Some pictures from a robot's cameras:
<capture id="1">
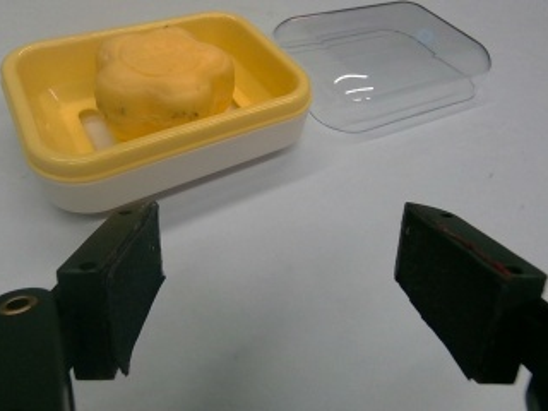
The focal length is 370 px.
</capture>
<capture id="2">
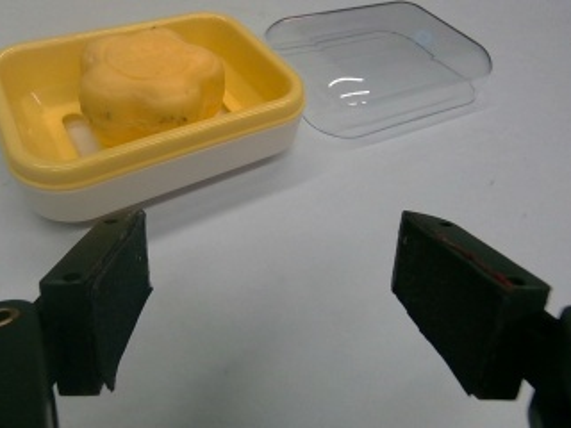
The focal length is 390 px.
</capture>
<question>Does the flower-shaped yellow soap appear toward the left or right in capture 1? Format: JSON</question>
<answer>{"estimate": "left"}</answer>
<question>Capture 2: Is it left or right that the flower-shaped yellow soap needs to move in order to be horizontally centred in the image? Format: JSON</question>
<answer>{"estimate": "right"}</answer>
